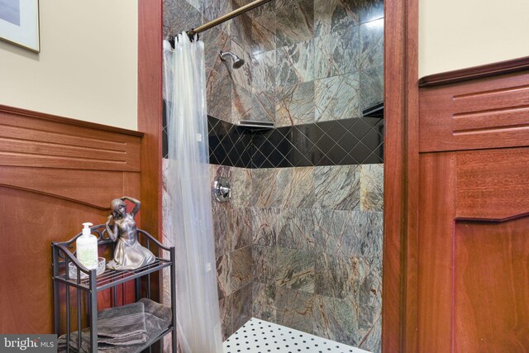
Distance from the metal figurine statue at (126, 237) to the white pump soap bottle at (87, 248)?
0.16m
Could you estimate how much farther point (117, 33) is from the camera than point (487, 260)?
0.49m
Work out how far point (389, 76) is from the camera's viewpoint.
1.01m
